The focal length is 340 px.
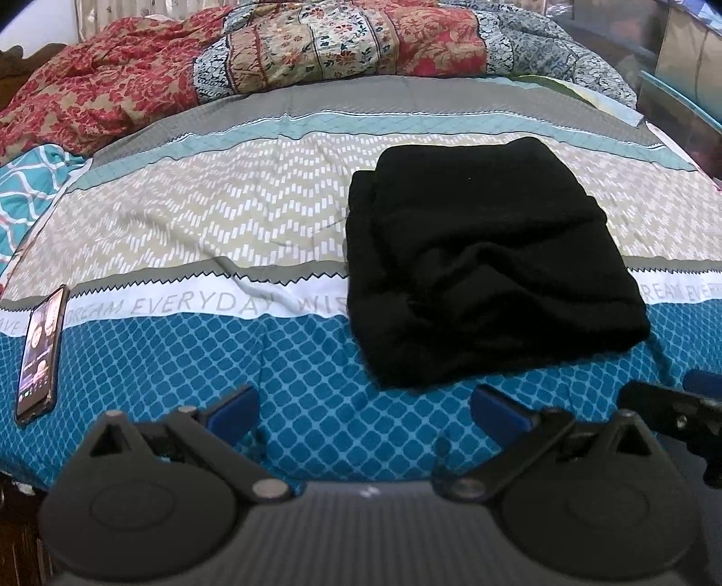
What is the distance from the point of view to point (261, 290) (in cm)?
24.8

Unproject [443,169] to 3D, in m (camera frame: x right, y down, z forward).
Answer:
(0.056, -0.106, 0.236)

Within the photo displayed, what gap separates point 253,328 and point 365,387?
0.10 m

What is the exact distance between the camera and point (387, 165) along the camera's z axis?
9.69 inches

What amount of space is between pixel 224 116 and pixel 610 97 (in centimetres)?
93.4

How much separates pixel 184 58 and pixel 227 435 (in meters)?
0.86

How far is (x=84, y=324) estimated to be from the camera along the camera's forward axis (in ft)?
0.74

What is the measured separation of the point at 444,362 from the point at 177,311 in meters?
0.20

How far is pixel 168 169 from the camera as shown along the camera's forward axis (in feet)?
1.28

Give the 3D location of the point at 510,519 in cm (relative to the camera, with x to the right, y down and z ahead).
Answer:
(2.4, 3.6, 4.6)

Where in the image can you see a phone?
[41, 356]

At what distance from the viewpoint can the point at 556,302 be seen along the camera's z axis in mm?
177

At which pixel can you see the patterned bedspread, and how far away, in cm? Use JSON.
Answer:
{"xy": [203, 217], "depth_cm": 30.5}

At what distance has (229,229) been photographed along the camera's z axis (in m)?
0.29

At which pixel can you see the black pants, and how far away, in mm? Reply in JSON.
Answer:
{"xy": [478, 266], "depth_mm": 173}

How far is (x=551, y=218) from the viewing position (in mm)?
198

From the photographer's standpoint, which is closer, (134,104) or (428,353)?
(428,353)

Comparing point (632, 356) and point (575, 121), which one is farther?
point (575, 121)

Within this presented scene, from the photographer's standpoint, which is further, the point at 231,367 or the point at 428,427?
the point at 231,367

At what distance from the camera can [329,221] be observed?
30.3cm
